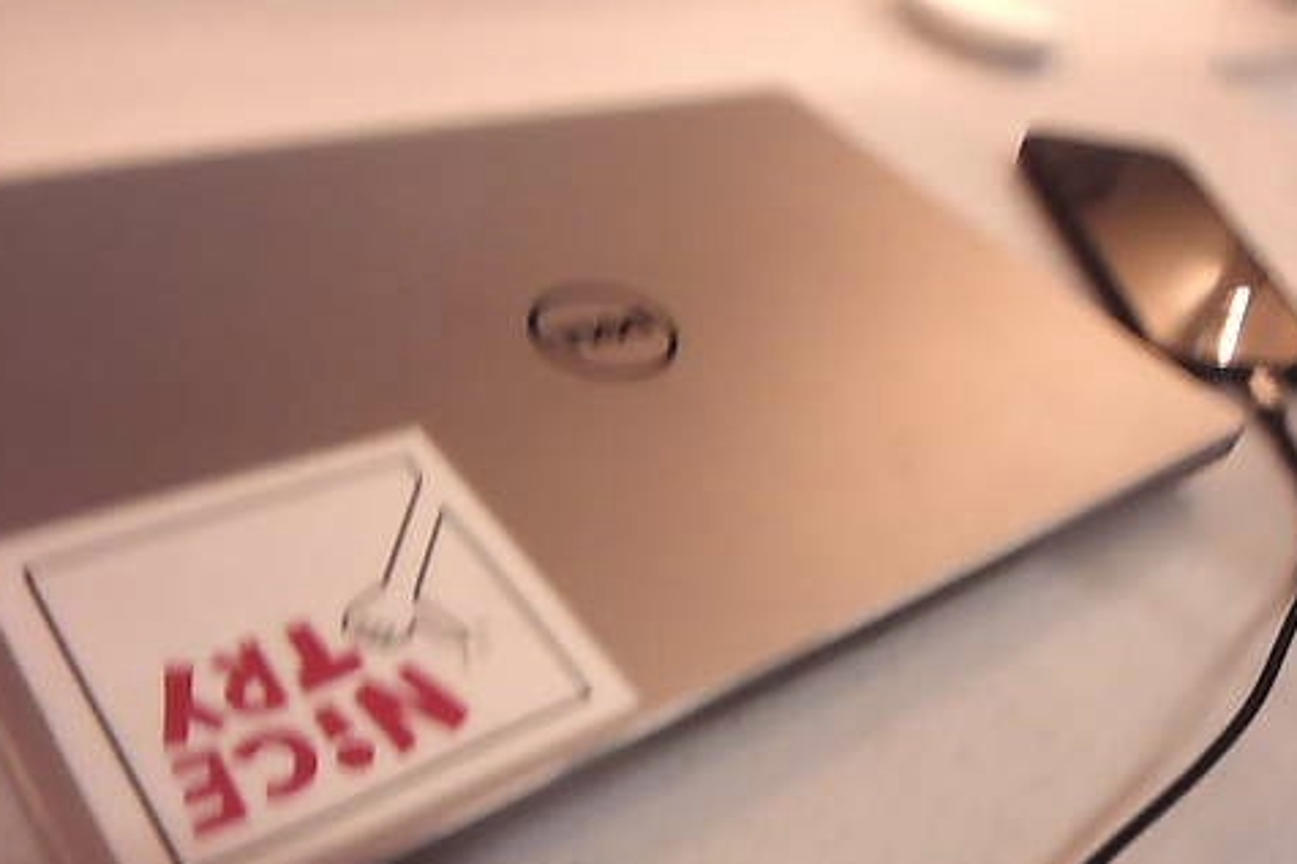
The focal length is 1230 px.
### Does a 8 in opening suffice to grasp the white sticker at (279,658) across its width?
yes

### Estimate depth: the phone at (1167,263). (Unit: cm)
approx. 47.8 cm

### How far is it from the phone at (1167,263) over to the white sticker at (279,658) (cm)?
approx. 36.4 cm

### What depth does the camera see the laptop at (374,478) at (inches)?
approx. 10.7 in

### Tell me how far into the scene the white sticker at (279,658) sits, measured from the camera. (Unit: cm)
approx. 23.2 cm

